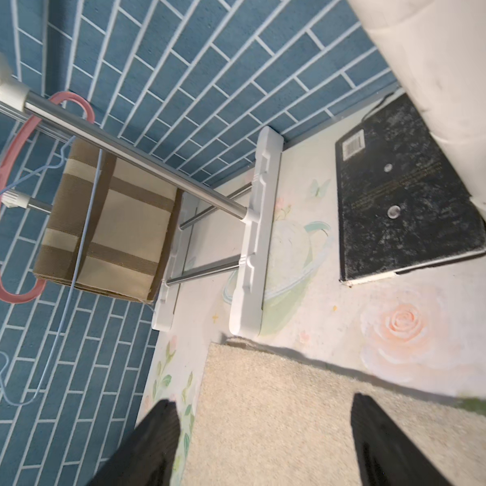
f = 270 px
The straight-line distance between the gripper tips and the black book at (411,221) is 275 mm.
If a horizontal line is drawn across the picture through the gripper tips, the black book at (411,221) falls above it.
